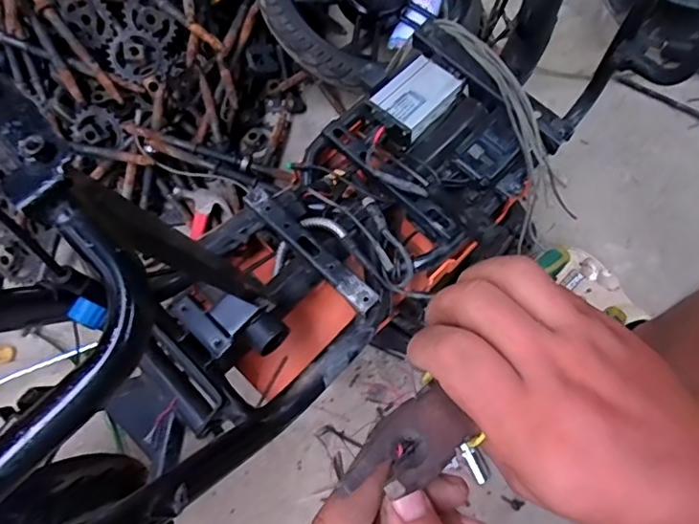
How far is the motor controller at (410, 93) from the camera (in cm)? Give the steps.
Edges: (395, 123), (447, 71)
Actual size ≈ 9.1 cm
Size in the image = √((447 − 395)² + (123 − 71)²) = 74 px
Focal length ≈ 540 px
Distance = focal length × actual size ÷ size in the image = 540 × 9.1 ÷ 74 = 66.4 cm
